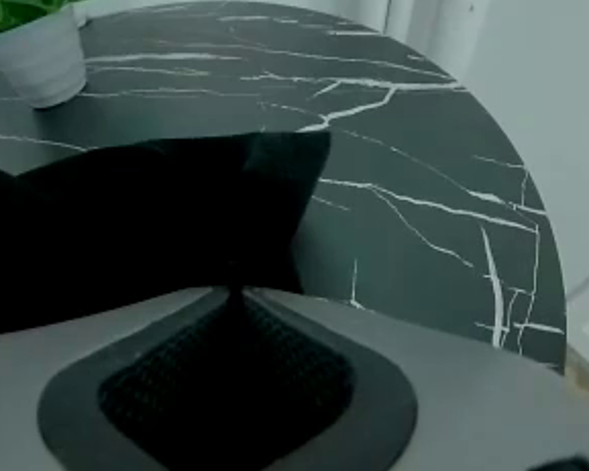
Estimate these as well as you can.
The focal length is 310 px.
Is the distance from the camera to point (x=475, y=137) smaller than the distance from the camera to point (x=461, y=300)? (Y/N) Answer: N
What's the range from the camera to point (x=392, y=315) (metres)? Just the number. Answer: 0.163
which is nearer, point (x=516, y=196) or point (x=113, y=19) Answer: point (x=516, y=196)
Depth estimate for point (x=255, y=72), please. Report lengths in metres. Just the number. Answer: 0.292
